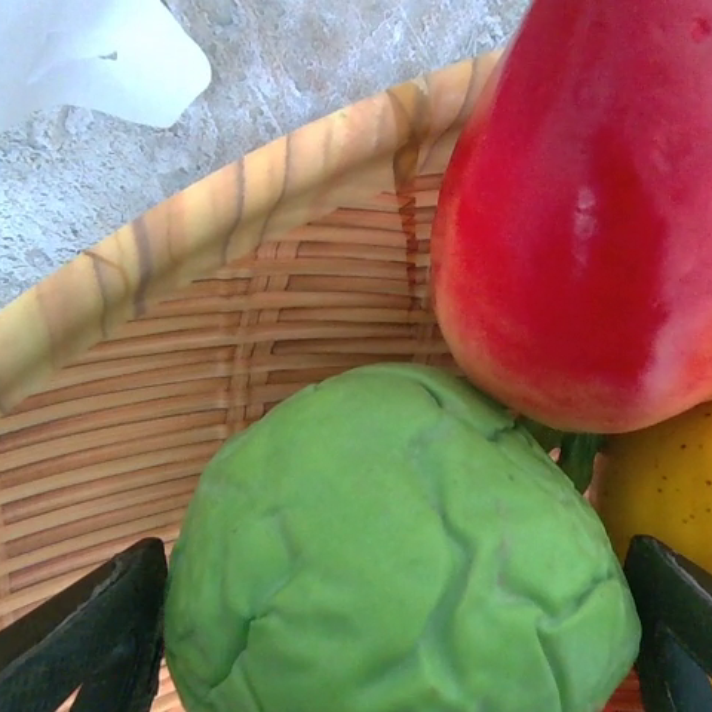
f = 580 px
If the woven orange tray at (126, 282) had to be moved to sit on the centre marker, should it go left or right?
Right.
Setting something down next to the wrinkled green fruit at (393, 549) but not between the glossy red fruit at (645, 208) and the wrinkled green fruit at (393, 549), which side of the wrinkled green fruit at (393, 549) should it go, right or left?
Left.
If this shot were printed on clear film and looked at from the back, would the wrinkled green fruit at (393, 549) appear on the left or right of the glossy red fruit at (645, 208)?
Right.
